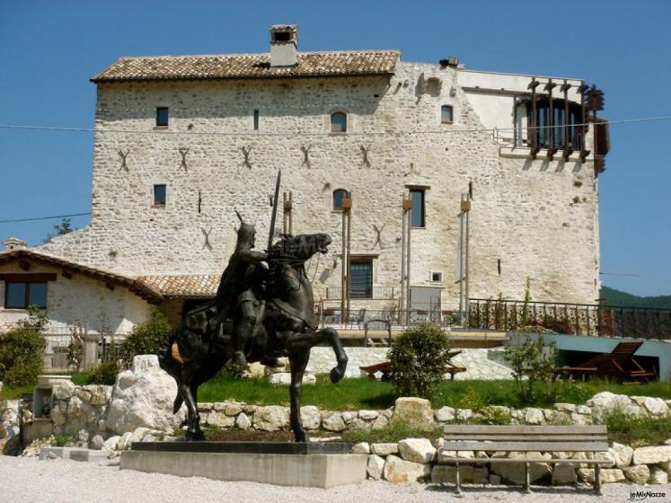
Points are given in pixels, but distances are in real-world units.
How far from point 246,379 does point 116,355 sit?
4629 mm

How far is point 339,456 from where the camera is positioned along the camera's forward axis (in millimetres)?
12250

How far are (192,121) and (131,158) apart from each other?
2.97 m

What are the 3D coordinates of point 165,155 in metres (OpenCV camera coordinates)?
(-7.02, -3.96, 37.56)

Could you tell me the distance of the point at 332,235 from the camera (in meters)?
36.8

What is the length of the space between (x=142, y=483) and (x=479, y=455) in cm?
481

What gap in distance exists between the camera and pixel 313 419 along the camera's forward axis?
17172 mm

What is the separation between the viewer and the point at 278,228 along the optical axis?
119 feet

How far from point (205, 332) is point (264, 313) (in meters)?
1.08

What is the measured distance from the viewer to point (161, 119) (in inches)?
1487

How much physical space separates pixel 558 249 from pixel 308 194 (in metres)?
10.5

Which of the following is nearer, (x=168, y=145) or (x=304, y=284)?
(x=304, y=284)

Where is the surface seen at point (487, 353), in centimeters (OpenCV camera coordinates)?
(429, 288, 2567)

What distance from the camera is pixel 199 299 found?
34.7 m

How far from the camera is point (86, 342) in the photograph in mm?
26016

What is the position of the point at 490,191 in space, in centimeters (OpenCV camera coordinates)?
(640, -246, 3738)

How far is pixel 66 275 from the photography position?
1252 inches

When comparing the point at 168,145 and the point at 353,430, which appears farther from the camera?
the point at 168,145

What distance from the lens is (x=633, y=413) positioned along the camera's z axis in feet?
54.3

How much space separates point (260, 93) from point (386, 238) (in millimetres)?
7956

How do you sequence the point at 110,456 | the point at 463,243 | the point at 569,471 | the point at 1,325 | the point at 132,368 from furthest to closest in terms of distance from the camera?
1. the point at 463,243
2. the point at 1,325
3. the point at 132,368
4. the point at 110,456
5. the point at 569,471

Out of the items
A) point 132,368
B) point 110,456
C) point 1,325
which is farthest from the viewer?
point 1,325

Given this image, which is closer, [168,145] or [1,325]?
[1,325]
